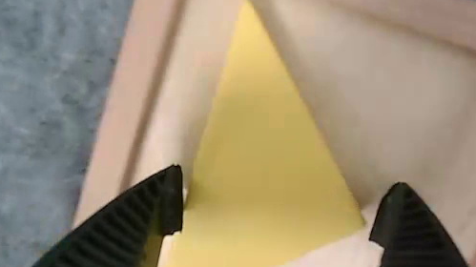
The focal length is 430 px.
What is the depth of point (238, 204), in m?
0.121
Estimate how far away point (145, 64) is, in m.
0.120
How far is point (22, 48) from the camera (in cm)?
12.9
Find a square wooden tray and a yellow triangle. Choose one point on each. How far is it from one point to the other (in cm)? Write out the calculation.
Square wooden tray: at (400, 62), depth ≈ 11.5 cm
Yellow triangle: at (270, 198), depth ≈ 11.8 cm
Gap across the image ≈ 5.1 cm
Depth gap = 11.8 − 11.5 = 0.3 cm
Distance = √(gap across the image² + depth gap²) = √(5.1² + 0.3²) = 5.1 cm
